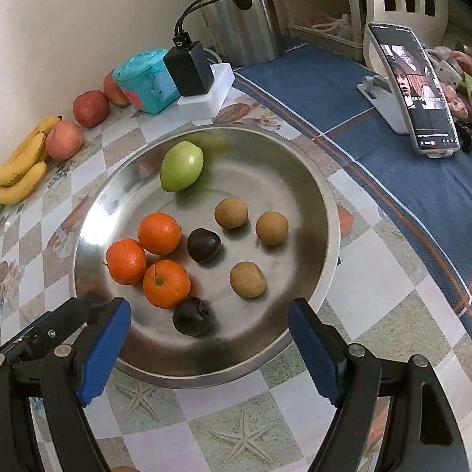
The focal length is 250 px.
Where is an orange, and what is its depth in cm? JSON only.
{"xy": [165, 283], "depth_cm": 17.4}
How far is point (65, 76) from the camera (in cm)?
36.4
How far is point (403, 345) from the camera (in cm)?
12.0
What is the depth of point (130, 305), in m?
0.206
